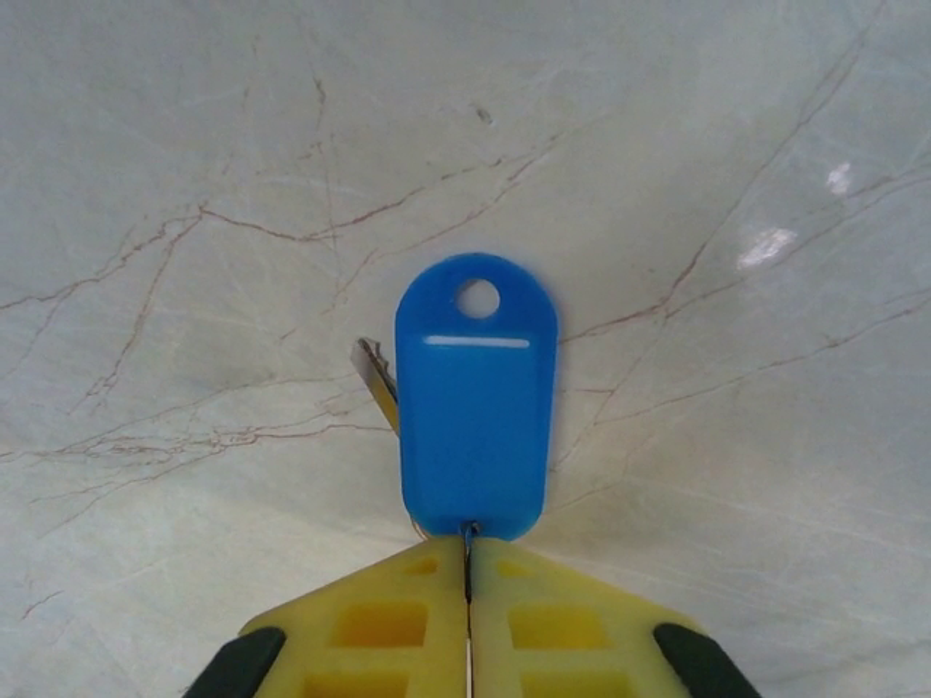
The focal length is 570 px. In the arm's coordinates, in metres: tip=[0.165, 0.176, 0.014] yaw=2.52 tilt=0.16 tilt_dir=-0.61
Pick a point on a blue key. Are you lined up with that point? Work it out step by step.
Blue key: pixel (476, 407)
Where the gripper would land: (473, 538)
Gap right in the picture ≈ 0.001 m
Gap up in the picture ≈ 0.029 m
Picture right, in the arm's axes = (cos(yaw), sin(yaw)) = (cos(2.52), sin(2.52)) = (-0.813, 0.582)
Picture up, in the arm's axes = (-sin(yaw), cos(yaw)) = (-0.582, -0.813)
Move = gap right · picture right + gap up · picture up = 0.001 · (-0.813, 0.582) + 0.029 · (-0.582, -0.813) = (-0.018, -0.023) m
Goal = tip + move = (0.165, 0.176) + (-0.018, -0.023) = (0.147, 0.153) m
Length of the move = √((-0.018)² + (-0.023)²) = 0.029 m
Lined up (within 0.02 m)? 0.029 ≥ 0.02, so no
